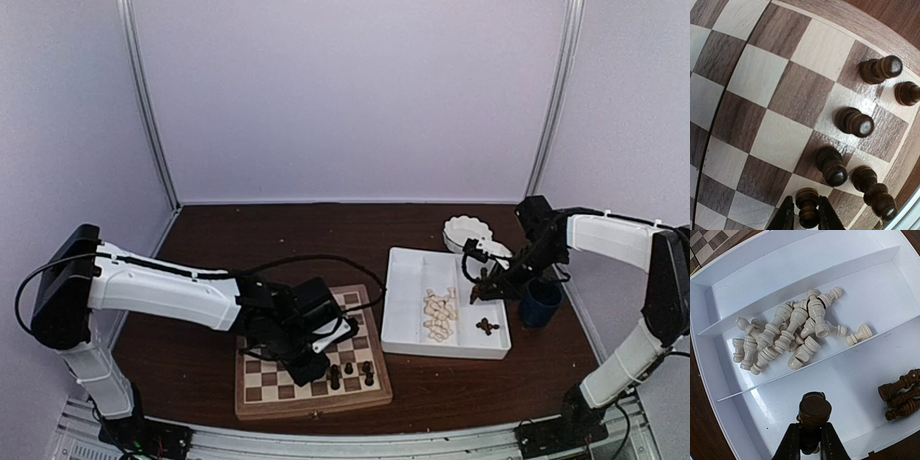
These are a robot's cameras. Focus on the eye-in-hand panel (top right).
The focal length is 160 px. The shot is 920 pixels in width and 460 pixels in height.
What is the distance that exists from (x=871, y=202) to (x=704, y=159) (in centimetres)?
10.6

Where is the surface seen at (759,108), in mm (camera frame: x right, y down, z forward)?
(-26, -4, 91)

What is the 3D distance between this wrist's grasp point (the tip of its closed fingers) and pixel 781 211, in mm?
25

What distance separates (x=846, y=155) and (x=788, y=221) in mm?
52

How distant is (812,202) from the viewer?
0.285ft

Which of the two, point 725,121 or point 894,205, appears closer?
point 894,205

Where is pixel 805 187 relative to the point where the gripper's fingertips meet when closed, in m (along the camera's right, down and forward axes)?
(-0.001, -0.009, 0.006)

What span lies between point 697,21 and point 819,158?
0.404 ft

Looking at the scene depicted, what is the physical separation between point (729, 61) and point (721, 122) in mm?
38

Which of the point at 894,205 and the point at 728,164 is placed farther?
the point at 728,164

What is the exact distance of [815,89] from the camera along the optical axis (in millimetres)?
91

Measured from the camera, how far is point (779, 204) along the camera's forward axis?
9.8cm

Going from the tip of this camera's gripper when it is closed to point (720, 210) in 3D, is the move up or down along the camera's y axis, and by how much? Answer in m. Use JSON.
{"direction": "down", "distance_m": 0.017}

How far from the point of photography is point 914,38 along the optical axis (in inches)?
4.48

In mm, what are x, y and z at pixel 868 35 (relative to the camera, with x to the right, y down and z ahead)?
(40, -50, 89)

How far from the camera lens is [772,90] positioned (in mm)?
90

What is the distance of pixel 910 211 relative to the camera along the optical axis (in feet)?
0.430

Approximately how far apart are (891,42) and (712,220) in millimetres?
190

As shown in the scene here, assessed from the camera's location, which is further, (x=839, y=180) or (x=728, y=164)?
(x=728, y=164)

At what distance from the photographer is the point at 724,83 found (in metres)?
0.088

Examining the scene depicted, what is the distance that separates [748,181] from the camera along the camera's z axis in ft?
0.312

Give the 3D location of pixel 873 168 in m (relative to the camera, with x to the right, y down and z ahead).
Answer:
(0.046, 0.035, 0.098)

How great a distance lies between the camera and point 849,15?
8.7cm

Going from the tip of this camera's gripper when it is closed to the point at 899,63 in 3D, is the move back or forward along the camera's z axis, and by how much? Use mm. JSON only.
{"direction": "back", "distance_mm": 27}

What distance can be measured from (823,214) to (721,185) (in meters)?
0.072
